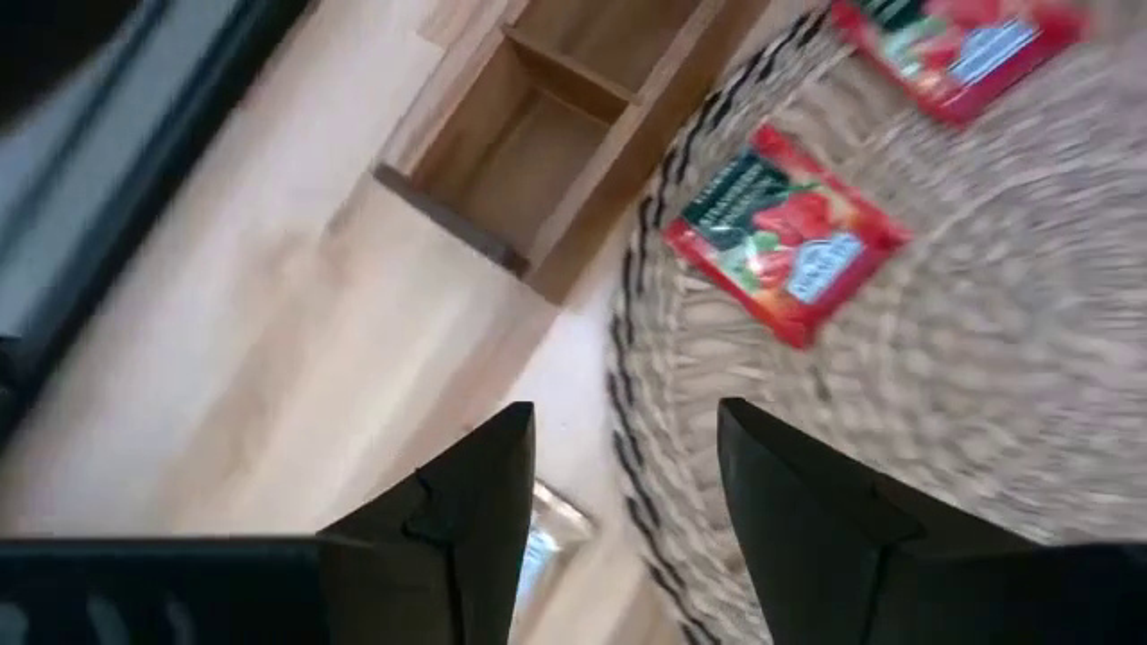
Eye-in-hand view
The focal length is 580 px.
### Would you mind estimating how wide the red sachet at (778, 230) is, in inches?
Around 2.9 inches

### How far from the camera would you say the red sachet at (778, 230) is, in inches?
Around 9.3 inches

